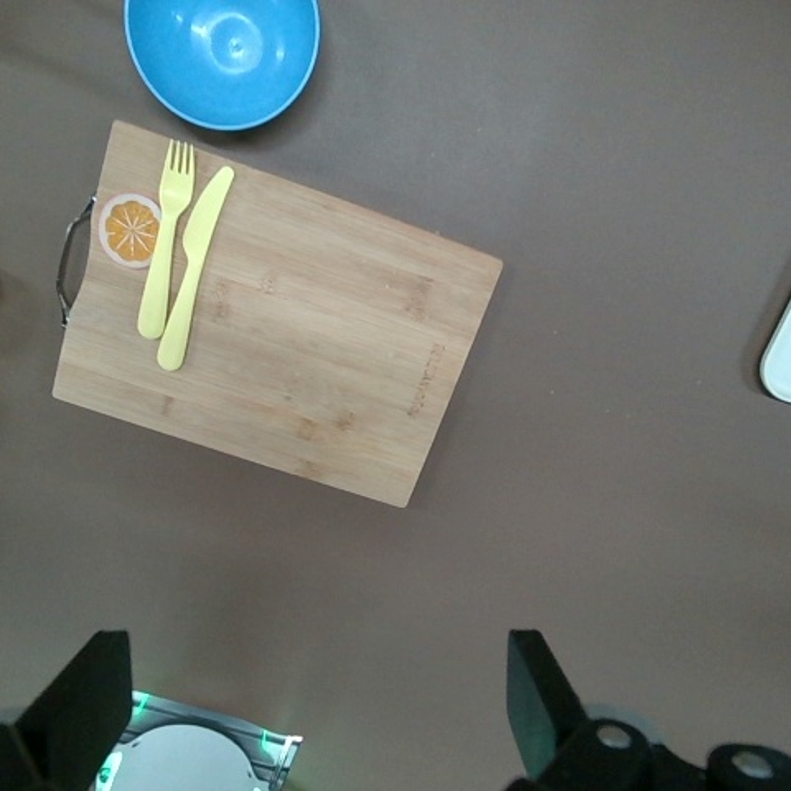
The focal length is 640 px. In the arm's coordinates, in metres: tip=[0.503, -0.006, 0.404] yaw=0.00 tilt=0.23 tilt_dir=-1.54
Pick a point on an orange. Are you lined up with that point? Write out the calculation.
Orange: at (131, 215)
Spot straight below the gripper: (344, 329)
Offset right in the image ≈ -0.166 m
Offset up in the image ≈ 0.098 m
Image right, in the arm's axes = (cos(yaw), sin(yaw)) = (cos(0.00), sin(0.00)) = (1.000, 0.000)
Image up, in the arm's axes = (-sin(yaw), cos(yaw)) = (0.000, 1.000)
Move = offset right × image right + offset up × image up = -0.166 × (1.000, 0.000) + 0.098 × (0.000, 1.000) = (-0.166, 0.098) m
Target = tip + move = (0.503, -0.006) + (-0.166, 0.098) = (0.337, 0.092) m
Length of the move = √((-0.166)² + 0.098²) = 0.193 m
Lined up (within 0.02 m)? 0.193 ≥ 0.02, so no
